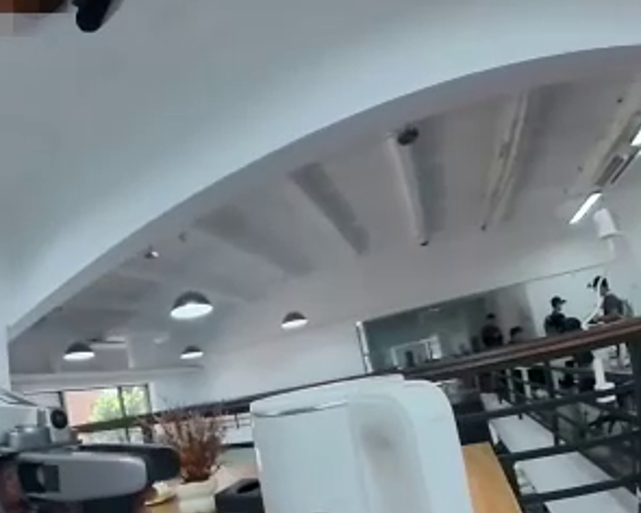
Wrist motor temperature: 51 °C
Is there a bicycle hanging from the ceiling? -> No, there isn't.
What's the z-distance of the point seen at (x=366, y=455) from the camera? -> It's 18 cm away.
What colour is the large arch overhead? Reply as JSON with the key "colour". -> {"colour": "white"}
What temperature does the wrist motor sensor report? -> The wrist motor temperature is 51 °C.
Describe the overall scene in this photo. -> This is a tilted view of a bright indoor space with a white ceiling, a large curved arch and several hanging lamps. A smooth white object stands in the foreground near a dried plant in a pale pot, with a dark gripper at the lower left. Beyond a dark railing, several people can be seen on the right.
